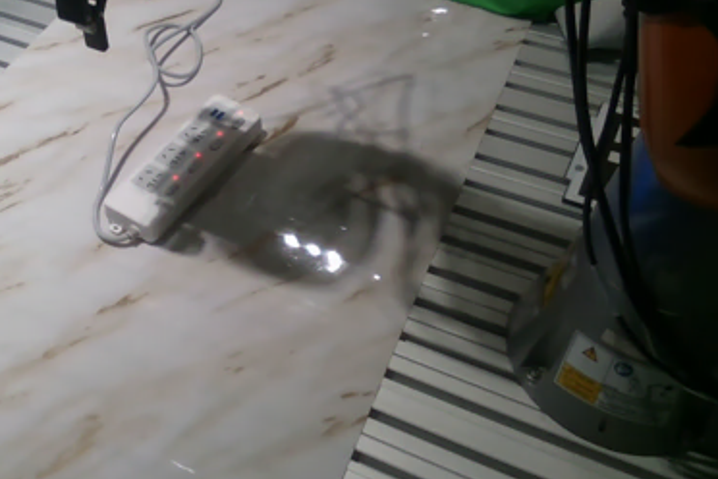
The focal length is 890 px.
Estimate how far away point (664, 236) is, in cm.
66.8
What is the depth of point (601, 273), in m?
0.693
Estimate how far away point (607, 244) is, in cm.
68.9
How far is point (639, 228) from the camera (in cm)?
67.7
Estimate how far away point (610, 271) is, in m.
0.686
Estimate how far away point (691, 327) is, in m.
0.672
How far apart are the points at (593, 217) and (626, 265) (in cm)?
4.8
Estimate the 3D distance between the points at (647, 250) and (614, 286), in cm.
3.8
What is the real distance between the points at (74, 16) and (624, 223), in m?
0.478
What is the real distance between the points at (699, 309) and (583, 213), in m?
0.111
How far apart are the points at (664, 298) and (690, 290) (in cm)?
1.8
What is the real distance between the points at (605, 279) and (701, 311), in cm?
7.0
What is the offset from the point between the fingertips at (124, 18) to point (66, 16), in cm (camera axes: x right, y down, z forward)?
-3.9, 1.5, -7.8
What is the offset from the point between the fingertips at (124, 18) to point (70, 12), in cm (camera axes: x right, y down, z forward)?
-3.6, 1.2, -8.0
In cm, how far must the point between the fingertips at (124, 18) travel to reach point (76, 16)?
8.9
